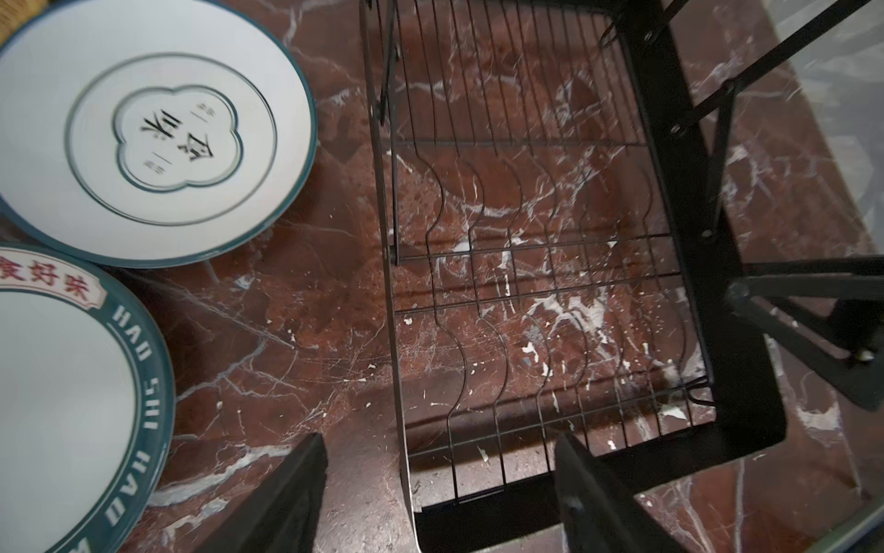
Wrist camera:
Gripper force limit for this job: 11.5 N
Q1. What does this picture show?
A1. A black wire rack stands on a reddish-brown marbled surface beside two white plates with blue-green rims, with dark gripper fingers at the bottom edge.

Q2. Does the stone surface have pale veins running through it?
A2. Yes, it does

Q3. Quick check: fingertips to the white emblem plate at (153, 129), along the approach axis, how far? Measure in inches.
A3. 7.5

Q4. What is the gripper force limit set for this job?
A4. 11.5 N

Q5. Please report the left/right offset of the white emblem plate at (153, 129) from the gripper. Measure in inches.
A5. 8.5 to the left

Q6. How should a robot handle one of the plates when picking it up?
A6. Grip the rim gently and keep it level

